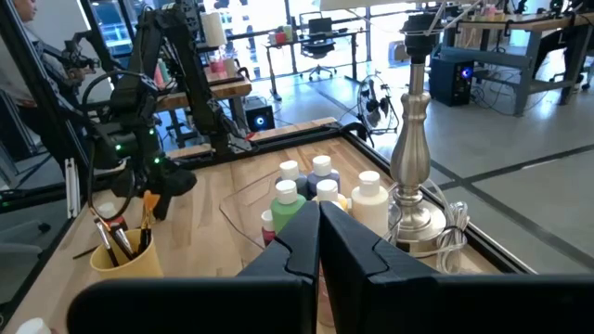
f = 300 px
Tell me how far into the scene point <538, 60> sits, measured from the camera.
It's roughly 2.763 m from the lens.

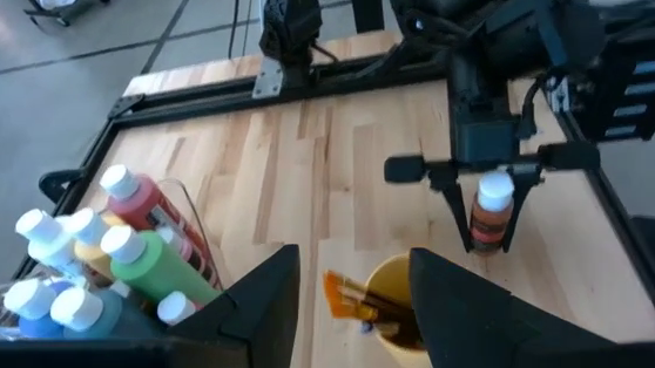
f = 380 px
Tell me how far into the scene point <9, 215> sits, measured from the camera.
It's roughly 2.015 m from the lens.

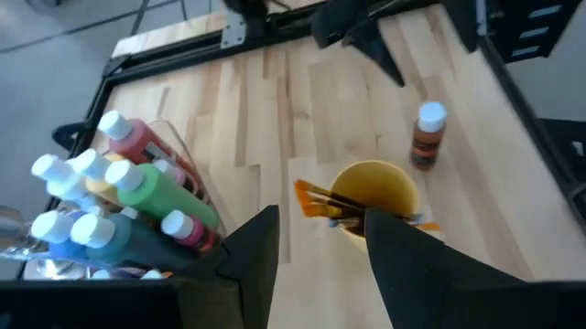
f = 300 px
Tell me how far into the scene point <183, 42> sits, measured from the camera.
It's roughly 0.656 m from the lens.

